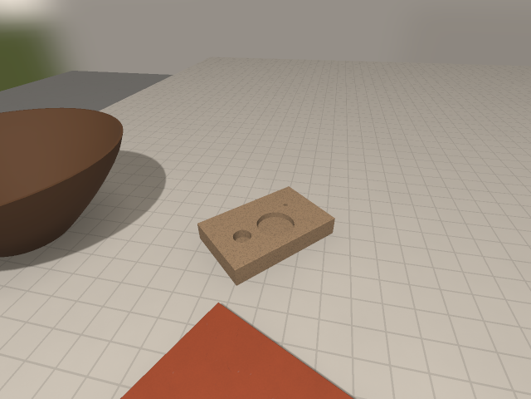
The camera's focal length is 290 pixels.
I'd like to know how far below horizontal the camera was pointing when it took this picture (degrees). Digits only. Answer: 35
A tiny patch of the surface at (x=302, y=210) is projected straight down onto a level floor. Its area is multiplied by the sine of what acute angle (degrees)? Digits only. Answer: 90
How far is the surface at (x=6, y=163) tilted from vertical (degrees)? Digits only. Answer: 41
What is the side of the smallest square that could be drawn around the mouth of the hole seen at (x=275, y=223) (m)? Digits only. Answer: 0.03
